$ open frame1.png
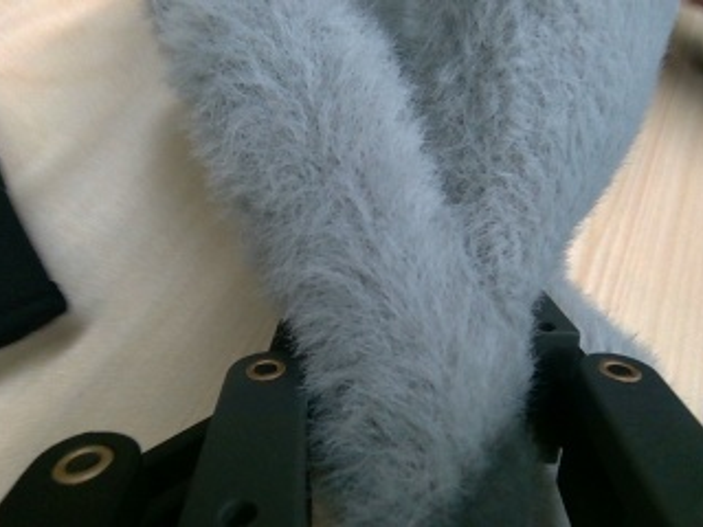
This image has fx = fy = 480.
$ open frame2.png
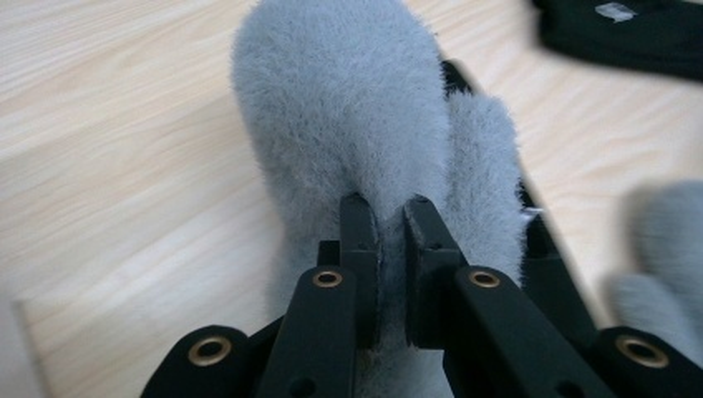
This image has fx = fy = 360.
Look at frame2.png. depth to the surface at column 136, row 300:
171 millimetres
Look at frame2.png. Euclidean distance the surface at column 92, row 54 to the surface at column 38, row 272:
141 millimetres
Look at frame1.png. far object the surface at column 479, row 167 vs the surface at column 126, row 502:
the surface at column 479, row 167
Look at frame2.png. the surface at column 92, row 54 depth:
229 millimetres
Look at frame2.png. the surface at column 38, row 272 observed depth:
172 millimetres
